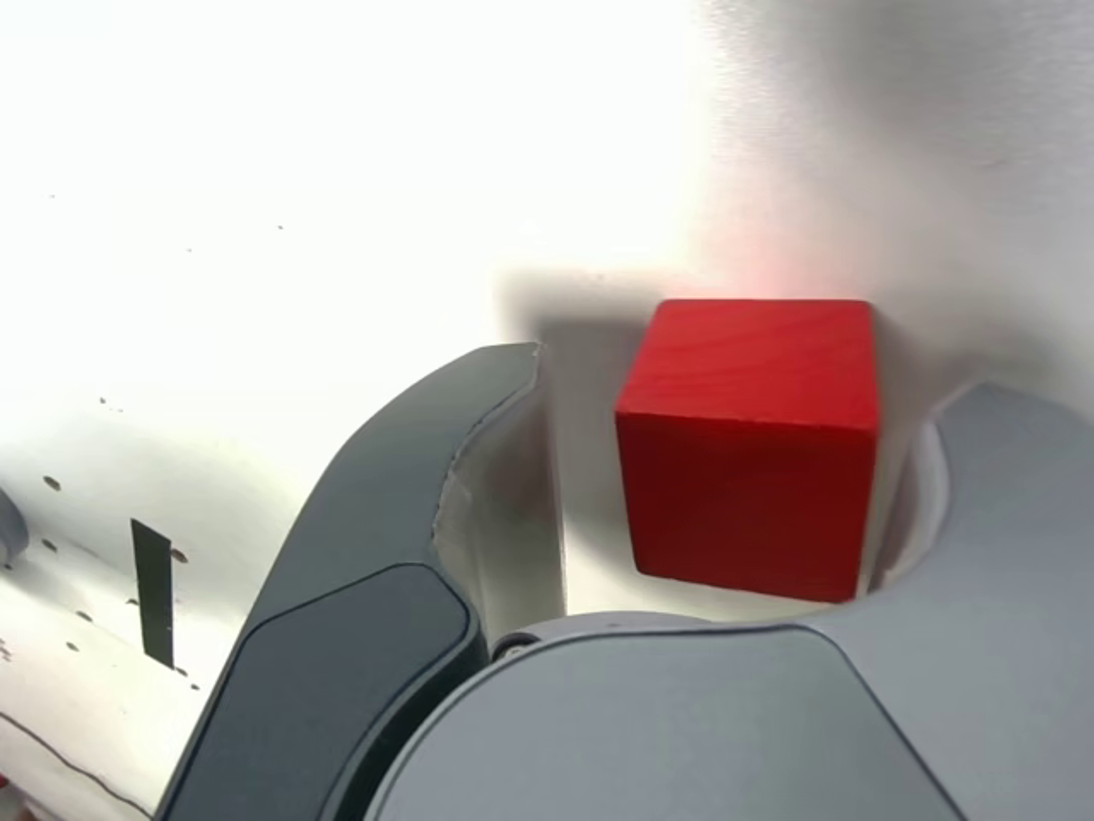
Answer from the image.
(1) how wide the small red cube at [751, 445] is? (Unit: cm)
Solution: Something like 3.9 centimeters.
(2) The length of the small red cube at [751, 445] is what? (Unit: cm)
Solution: around 5.4 centimeters
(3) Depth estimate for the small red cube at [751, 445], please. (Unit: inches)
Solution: Its depth is about 4.0 inches.
